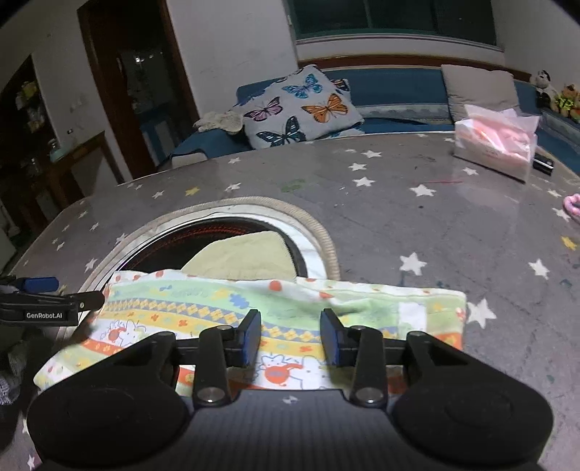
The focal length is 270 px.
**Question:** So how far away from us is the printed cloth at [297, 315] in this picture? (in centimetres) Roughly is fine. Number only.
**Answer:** 17

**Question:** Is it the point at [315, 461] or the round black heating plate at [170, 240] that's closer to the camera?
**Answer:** point at [315, 461]

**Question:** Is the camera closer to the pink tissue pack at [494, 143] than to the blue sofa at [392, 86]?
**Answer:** yep

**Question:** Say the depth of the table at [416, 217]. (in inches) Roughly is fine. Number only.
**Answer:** 9

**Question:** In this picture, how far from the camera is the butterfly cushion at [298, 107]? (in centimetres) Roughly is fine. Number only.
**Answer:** 128

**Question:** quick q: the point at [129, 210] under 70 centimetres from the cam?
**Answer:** yep

